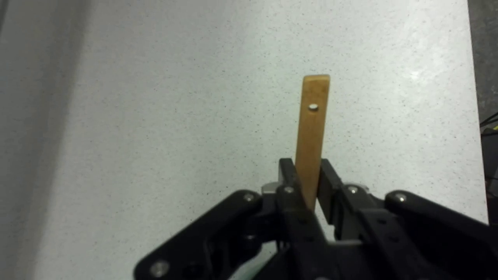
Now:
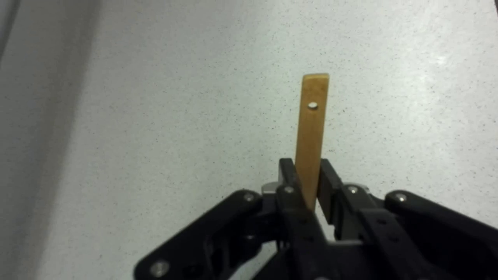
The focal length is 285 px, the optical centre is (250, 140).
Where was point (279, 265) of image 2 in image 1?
on the gripper
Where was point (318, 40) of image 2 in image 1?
[302, 47]
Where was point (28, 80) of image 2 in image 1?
[21, 73]
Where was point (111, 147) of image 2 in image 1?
[104, 141]
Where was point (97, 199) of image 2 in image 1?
[91, 190]
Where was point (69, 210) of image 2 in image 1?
[65, 199]
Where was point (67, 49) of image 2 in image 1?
[59, 40]
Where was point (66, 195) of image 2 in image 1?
[62, 184]
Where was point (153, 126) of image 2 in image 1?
[144, 122]
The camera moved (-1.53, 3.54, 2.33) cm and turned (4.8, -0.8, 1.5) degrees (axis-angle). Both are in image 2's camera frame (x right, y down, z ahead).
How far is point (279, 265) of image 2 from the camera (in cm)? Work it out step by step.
In image 1: it moves with the camera, so can't triangulate
Depth ≈ 8.7 cm
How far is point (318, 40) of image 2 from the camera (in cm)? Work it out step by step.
In image 1: (302, 47)
Lens distortion: small
Without the rotation = (302, 47) rotated by (-4.8, 0.8, -1.5) degrees = (303, 71)
Parallax in y = 71 − 40 = 31 px
Pixels from centre = 71 − 140 = -69 px
Depth = (focal length × move down − pixels from centre × move ahead) ÷ parallax = (285 × 3.54 − (-69) × 2.33) ÷ 31 = (1008.9 − (-160.77)) ÷ 31 = 1169.67 ÷ 31 = 37.7 cm
